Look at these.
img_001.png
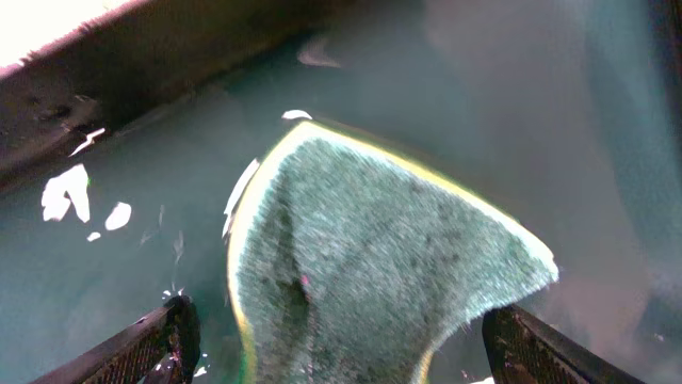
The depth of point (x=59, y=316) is 10 cm.
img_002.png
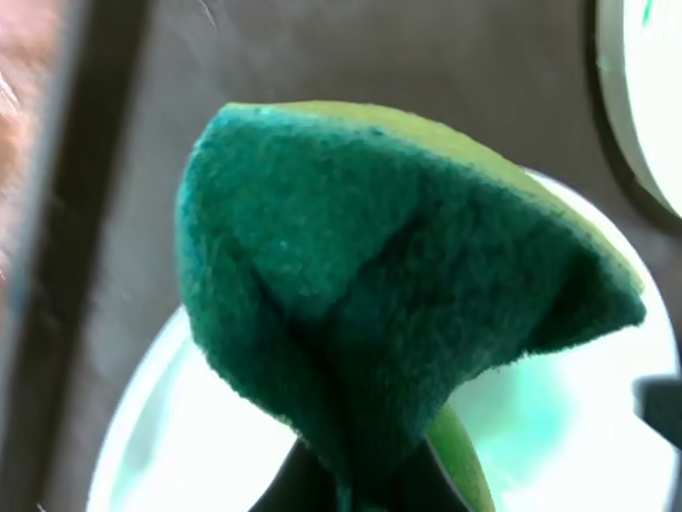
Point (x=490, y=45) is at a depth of 14 cm.
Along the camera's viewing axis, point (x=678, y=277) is 18 cm out.
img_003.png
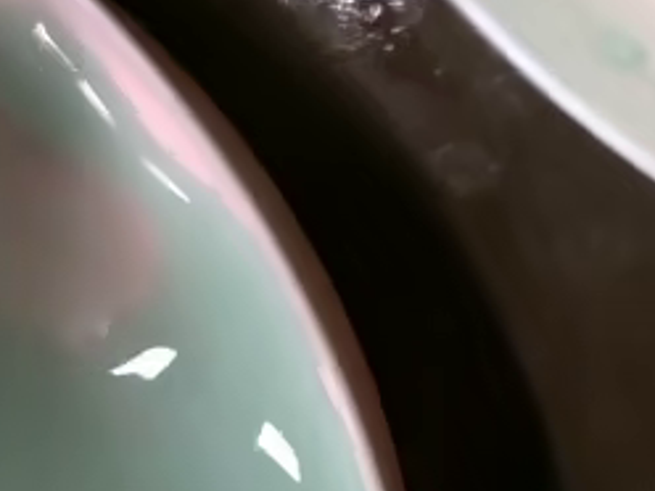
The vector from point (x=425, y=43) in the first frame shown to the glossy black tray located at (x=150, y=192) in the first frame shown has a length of 8 cm.
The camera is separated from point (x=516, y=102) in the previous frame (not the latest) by 15 cm.
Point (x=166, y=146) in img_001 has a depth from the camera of 9 cm.
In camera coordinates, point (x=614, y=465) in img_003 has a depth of 9 cm.
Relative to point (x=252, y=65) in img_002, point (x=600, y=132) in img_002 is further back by 4 cm.
